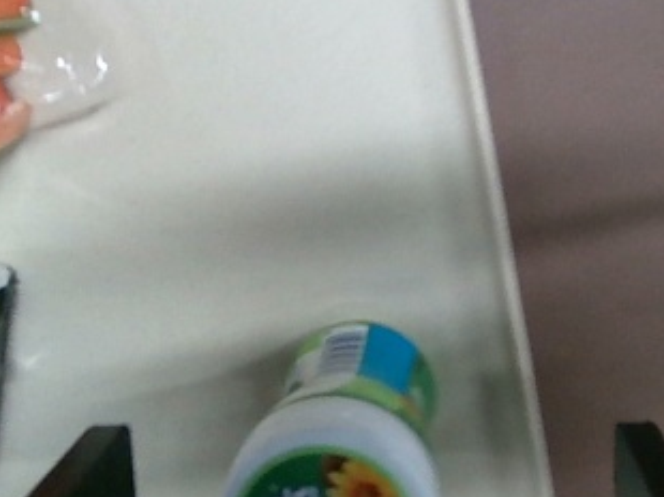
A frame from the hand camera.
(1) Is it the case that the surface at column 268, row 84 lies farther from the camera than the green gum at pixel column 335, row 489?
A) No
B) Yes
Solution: B
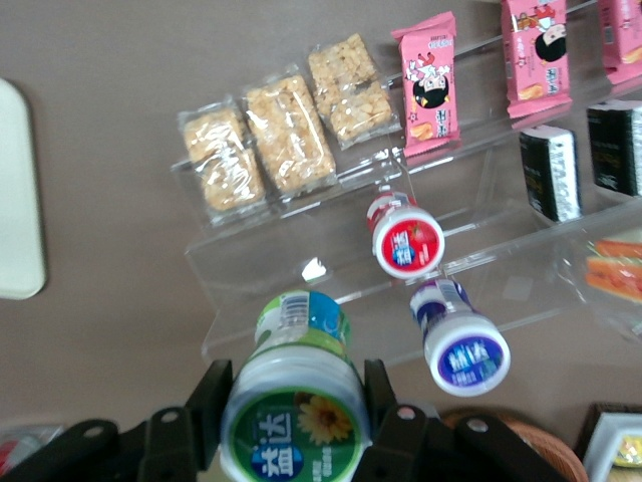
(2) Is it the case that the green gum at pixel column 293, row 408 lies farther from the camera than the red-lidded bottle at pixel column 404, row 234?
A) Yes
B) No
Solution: B
